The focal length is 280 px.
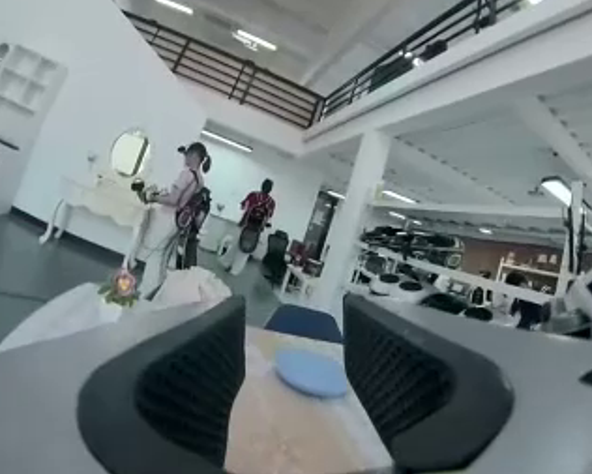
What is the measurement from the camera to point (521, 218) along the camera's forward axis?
1.419 meters

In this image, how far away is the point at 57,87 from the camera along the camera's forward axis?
2346mm

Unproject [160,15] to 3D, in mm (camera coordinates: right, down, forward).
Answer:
(-4077, -6246, 6060)

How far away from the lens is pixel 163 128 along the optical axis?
9.576ft

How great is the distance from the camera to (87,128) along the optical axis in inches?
102.50

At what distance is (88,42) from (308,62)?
6275 millimetres

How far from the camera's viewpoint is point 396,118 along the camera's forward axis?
2.440m

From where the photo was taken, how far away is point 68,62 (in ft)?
7.671

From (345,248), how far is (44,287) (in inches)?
102.82

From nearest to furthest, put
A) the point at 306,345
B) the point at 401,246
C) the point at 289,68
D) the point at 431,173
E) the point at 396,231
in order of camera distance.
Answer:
the point at 306,345, the point at 401,246, the point at 396,231, the point at 431,173, the point at 289,68

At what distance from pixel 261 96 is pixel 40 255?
423.8 cm

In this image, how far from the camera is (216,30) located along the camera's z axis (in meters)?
6.490

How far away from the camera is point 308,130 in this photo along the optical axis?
470.8 centimetres

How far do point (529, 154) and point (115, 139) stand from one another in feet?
15.711

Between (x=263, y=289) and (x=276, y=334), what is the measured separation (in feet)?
10.684

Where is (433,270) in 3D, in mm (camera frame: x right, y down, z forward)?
(905, 251, 1815)

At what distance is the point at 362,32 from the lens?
4.295m

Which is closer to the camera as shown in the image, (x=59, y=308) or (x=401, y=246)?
(x=59, y=308)

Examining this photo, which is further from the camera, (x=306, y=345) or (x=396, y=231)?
(x=396, y=231)

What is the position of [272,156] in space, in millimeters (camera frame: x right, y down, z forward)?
(-487, -1652, 5643)

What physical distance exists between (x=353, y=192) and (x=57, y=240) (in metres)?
3.255

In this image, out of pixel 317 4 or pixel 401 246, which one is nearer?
pixel 401 246

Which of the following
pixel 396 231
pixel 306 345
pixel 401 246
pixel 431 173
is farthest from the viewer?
pixel 431 173
